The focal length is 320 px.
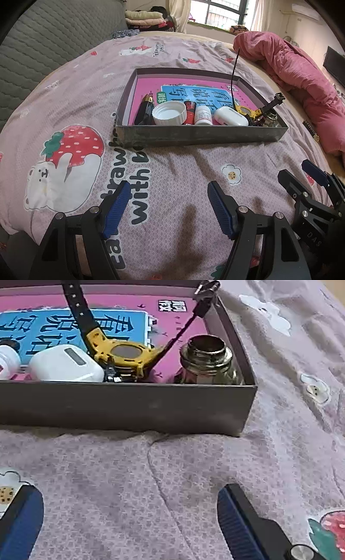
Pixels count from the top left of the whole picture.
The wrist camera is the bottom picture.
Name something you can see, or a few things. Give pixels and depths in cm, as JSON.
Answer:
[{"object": "shallow grey box", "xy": [58, 404], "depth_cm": 18.7}, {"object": "white earbud case", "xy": [65, 365], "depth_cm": 20.6}, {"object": "metal jar", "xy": [209, 360], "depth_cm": 20.7}, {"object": "yellow watch", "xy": [123, 352], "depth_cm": 23.1}]

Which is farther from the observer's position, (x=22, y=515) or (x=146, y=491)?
(x=146, y=491)

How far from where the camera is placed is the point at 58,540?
0.151 meters

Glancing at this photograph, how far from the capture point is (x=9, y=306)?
324 millimetres

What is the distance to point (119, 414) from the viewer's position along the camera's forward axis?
196 mm

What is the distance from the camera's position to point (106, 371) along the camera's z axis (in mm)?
214

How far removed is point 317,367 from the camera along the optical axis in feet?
0.923

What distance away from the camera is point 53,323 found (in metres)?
0.292

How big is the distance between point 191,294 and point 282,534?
0.333 metres

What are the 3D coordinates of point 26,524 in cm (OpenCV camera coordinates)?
(-4.8, 3.6, 9.5)

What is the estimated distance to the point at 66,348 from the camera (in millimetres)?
221

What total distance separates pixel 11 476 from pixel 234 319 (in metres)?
0.283

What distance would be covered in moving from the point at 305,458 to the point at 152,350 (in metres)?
0.133

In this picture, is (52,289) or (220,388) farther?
(52,289)

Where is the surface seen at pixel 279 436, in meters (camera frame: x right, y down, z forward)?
(0.072, 0.011, 0.206)

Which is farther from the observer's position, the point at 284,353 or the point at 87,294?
the point at 87,294

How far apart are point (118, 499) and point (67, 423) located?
62 millimetres

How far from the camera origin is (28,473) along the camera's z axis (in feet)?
0.584
